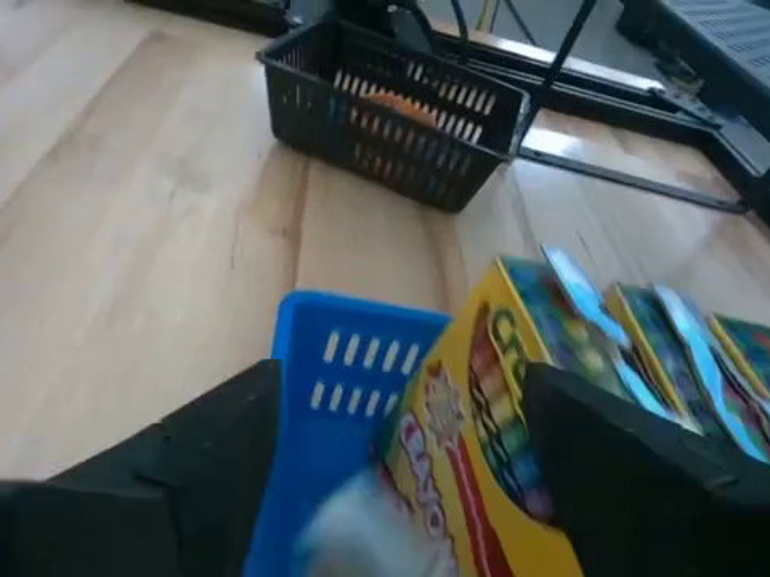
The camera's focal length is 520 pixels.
image from the wrist: is it up or down to get on the black slotted plastic bin at (392, 116)
Up.
How far ahead of the fingertips, in the direction they point, is the black slotted plastic bin at (392, 116)? A rough figure will do. Spell it out.
Twenty-one centimetres.
